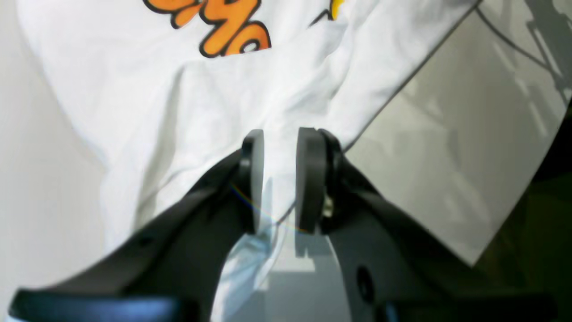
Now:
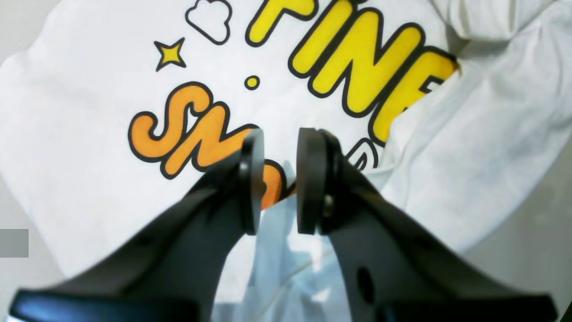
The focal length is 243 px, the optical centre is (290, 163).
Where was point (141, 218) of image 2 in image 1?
[177, 41]
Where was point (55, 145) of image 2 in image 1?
out of view
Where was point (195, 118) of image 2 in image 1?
out of view
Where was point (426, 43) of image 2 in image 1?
out of view
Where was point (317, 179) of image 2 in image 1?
on the gripper
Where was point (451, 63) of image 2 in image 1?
out of view
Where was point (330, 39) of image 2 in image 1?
out of view
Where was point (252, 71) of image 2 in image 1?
out of view
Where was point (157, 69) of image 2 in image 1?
out of view
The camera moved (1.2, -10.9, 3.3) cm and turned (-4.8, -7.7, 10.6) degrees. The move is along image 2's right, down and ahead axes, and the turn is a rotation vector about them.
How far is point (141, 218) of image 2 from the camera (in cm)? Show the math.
Match in image 1: (177, 41)
Lens distortion: small
Corrected for the turn = (177, 41) rotated by (4.8, 7.7, -10.6) degrees = (189, 43)
Parallax in y = 43 - 218 = -175 px
Pixels from centre = 43 - 163 = -120 px
Depth = (focal length × move down - pixels from centre × move ahead) / parallax = (243 × (-10.9) - (-120) × 3.3) / (-175) = (-2648.7 - (-396)) / (-175) = -2252.7 / (-175) = 12.9 cm
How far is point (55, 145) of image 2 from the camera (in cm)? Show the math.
Match in image 1: out of view, so can't triangulate
Depth by eye ≈ 13.6 cm
